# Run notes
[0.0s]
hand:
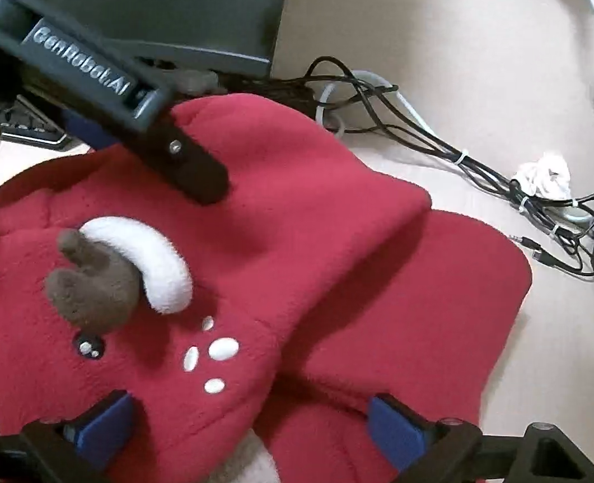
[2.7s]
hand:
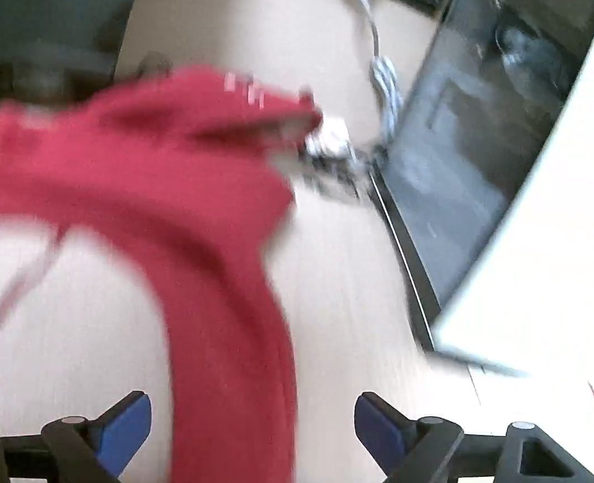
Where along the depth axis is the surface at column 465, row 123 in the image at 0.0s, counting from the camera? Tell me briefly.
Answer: Maybe 18.6 inches.
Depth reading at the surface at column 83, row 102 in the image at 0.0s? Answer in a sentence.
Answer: The surface at column 83, row 102 in the image at 0.0s sits about 4.7 inches away.
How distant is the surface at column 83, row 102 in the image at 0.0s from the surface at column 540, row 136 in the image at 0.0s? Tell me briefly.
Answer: About 19.4 inches, straight-line.
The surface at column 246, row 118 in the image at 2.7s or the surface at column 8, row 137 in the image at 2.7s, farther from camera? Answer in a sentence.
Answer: It's the surface at column 246, row 118 in the image at 2.7s.
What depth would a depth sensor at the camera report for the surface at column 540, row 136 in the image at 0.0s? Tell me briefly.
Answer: About 17.3 inches.
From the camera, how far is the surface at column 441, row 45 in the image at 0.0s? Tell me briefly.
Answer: Estimated at 17.5 inches.
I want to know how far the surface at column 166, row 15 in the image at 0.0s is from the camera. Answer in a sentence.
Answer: It's 13.2 inches away.
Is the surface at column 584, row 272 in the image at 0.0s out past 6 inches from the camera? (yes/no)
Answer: Yes.
